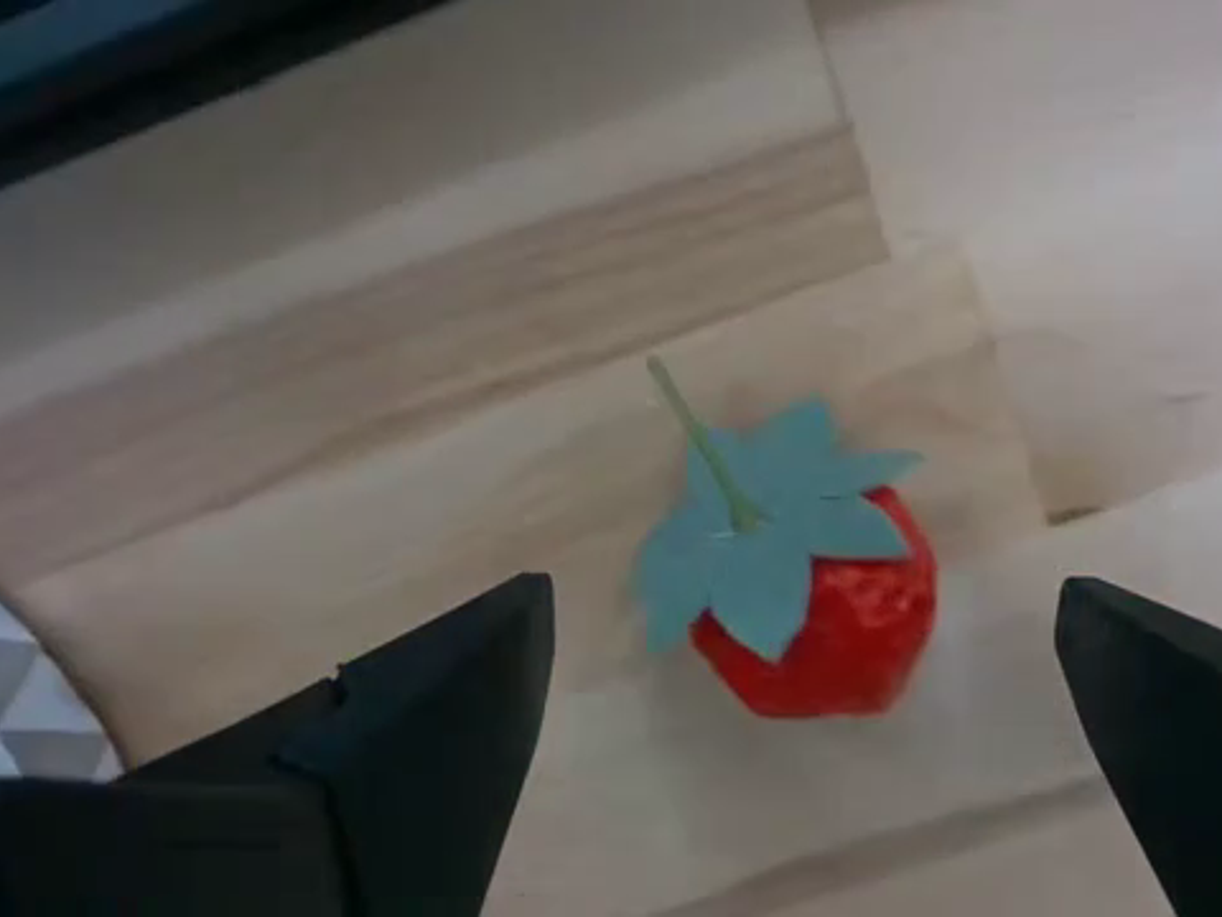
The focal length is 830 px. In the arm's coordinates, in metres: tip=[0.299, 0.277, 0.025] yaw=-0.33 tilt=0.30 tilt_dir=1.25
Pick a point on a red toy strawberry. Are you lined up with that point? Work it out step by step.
Red toy strawberry: at (805, 599)
Where the gripper would land: (811, 610)
Error right in the image ≈ -0.003 m
Error up in the image ≈ 0.005 m
Image right, in the arm's axes = (cos(yaw), sin(yaw)) = (cos(-0.33), sin(-0.33)) = (0.946, -0.324)
Image up, in the arm's axes = (-sin(yaw), cos(yaw)) = (0.324, 0.946)
Move = error right * image right + error up * image up = -0.003 * (0.946, -0.324) + 0.005 * (0.324, 0.946) = (-0.001, 0.006) m
Goal = tip + move = (0.299, 0.277) + (-0.001, 0.006) = (0.298, 0.283) m
Length of the move = sqrt((-0.001)^2 + 0.006^2) = 0.006 m
Lined up (within 0.02 m)? 0.006 < 0.02, so yes
